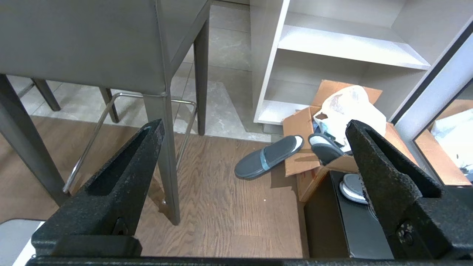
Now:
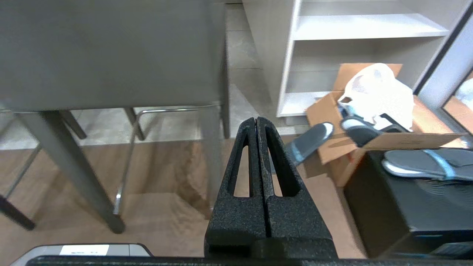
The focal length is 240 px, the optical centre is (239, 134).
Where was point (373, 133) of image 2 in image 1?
[336, 154]
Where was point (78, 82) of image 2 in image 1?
[18, 47]
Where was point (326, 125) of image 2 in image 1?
[297, 138]
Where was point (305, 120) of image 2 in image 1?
[281, 130]
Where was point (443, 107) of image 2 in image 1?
[415, 140]
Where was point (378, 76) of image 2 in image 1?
[356, 98]
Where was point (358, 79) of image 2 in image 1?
[336, 98]
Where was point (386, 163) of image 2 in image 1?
[343, 186]
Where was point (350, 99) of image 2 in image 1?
[326, 116]
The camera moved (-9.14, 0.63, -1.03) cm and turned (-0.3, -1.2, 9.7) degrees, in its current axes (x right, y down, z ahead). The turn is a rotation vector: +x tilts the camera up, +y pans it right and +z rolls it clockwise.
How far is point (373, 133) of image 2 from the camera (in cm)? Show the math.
Same point in image 1: (336, 154)
Lens distortion: small
Without the rotation = (336, 154) rotated by (0.3, 1.2, -9.7) degrees = (344, 136)
Shift in x = 344 - 373 = -29 px
Pixels from centre = 344 - 239 = 105 px
Depth = (focal length · move right - pixels from centre · move ahead) / shift = (240 · (-9.14) - 105 · (-1.03)) / (-29) = (-2193.6 - (-108.15)) / (-29) = -2085.45 / (-29) = 71.9 cm
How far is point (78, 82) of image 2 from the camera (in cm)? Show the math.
Same point in image 1: (18, 47)
Lens distortion: small
Without the rotation = (18, 47) rotated by (0.3, 1.2, -9.7) degrees = (15, 85)
Shift in x = 15 - 78 = -63 px
Pixels from centre = 15 - 239 = -224 px
Depth = (focal length · move right - pixels from centre · move ahead) / shift = (240 · (-9.14) - (-224) · (-1.03)) / (-63) = (-2193.6 - 230.72) / (-63) = -2424.32 / (-63) = 38.5 cm
